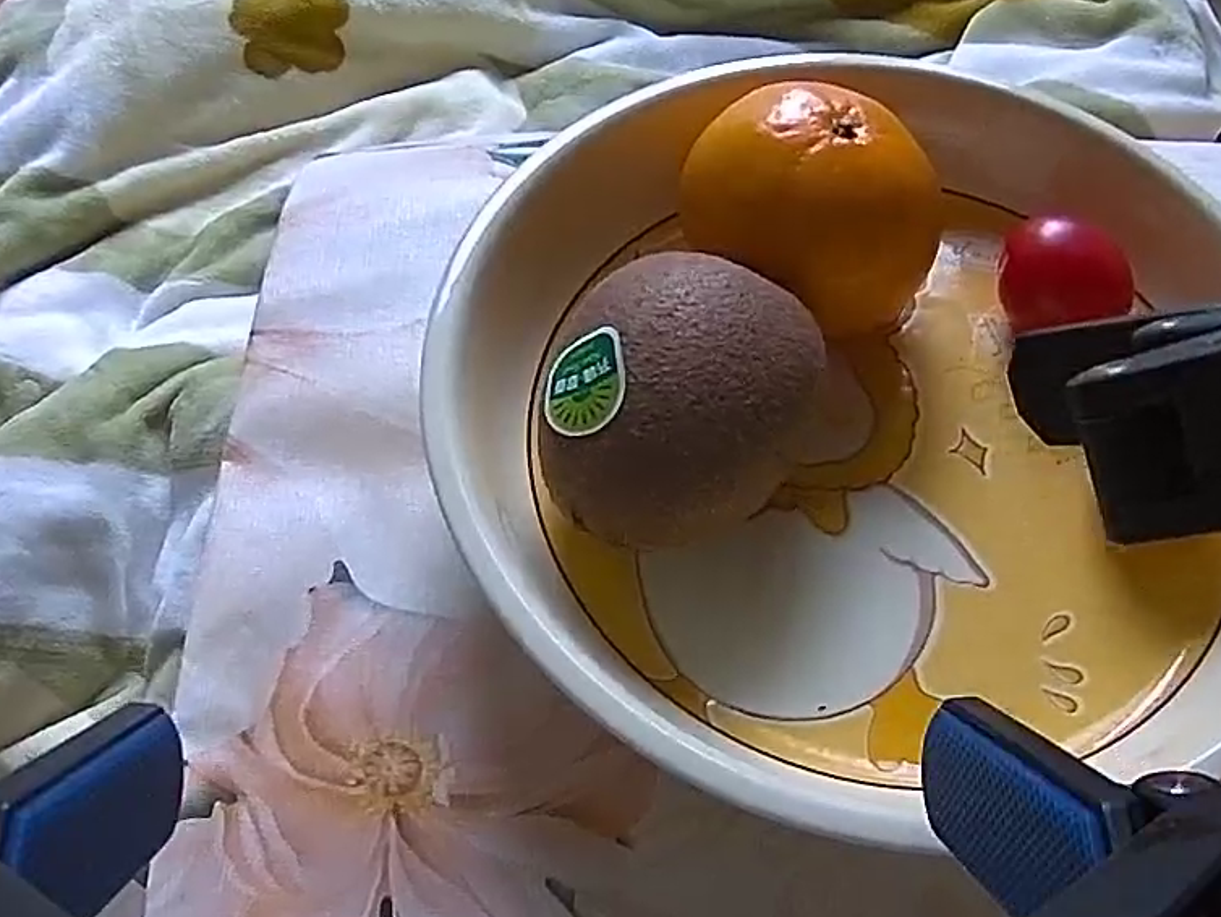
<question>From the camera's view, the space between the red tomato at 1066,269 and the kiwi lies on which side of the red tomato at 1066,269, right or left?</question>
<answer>Left.</answer>
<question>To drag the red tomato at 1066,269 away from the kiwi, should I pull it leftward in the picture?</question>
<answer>No.</answer>
